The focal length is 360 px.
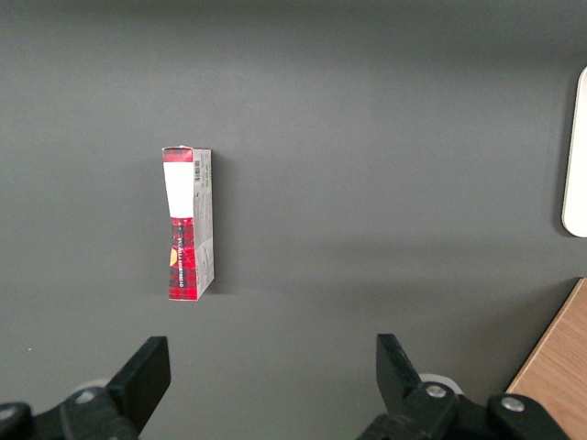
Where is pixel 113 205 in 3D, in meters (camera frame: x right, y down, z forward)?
(-0.286, -0.030, 0.553)

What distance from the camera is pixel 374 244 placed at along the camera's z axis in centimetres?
56.6

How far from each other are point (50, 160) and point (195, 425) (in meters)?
0.504

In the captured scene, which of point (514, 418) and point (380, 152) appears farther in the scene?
point (380, 152)

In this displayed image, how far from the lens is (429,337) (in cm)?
59.6

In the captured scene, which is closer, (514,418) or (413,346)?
(514,418)

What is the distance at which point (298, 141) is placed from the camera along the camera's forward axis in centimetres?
53.6

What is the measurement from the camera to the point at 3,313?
498 mm

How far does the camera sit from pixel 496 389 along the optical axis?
616 mm

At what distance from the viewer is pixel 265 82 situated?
0.520 m

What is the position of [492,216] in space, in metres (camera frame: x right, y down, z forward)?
(0.308, -0.013, 0.557)

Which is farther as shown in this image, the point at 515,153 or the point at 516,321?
the point at 516,321

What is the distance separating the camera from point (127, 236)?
56.3 centimetres

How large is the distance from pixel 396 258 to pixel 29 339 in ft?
2.058

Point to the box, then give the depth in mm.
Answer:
[189, 223], 460 mm

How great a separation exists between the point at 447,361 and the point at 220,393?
1.294 feet

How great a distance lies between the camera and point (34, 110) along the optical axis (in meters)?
0.529

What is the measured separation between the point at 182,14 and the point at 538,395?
761mm
